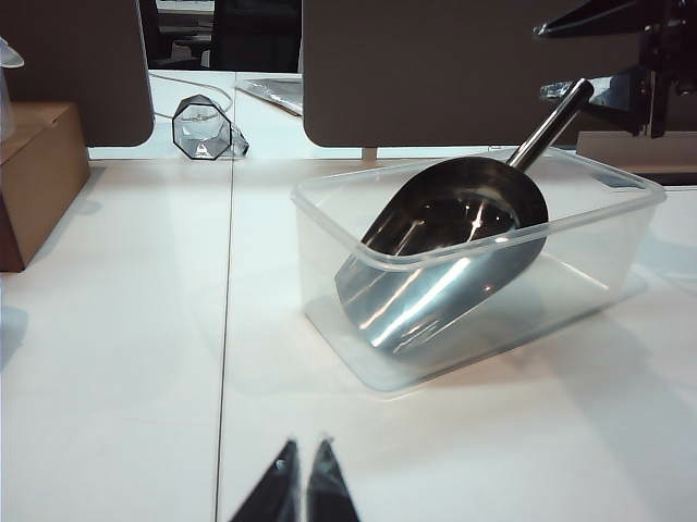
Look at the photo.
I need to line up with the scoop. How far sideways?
Right by 8.0 centimetres.
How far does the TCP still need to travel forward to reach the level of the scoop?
25.9 centimetres.
